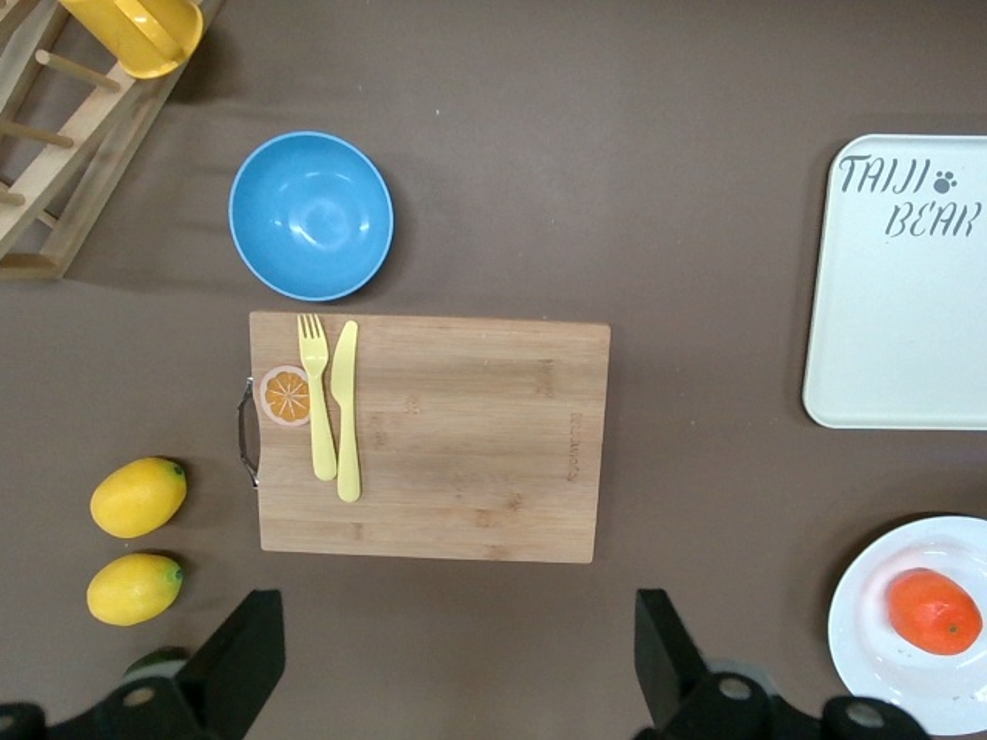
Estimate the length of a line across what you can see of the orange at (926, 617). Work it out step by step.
Actual span ≈ 7.0 cm
Edges: (906, 638), (958, 586)
Span in pixels = √((958 - 906)² + (638 - 586)²) = 74 px
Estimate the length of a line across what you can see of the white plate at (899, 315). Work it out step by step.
Actual span ≈ 26.6 cm
Edges: (895, 136), (895, 427)
Span in pixels = 427 - 136 = 291 px
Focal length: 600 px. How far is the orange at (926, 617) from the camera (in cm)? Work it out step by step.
Depth = focal length · actual span / span in pixels = 600 · 7.0 / 74 = 56.8 cm
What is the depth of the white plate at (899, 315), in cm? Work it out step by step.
Depth = focal length · actual span / span in pixels = 600 · 26.6 / 291 = 54.8 cm
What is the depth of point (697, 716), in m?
0.096
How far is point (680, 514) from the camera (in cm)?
58.9
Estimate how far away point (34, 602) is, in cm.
61.4
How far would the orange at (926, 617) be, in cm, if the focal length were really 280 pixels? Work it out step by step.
Depth = focal length · actual span / span in pixels = 280 · 7.0 / 74 = 26.5 cm
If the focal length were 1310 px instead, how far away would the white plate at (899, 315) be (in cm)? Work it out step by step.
Depth = focal length · actual span / span in pixels = 1310 · 26.6 / 291 = 119.7 cm
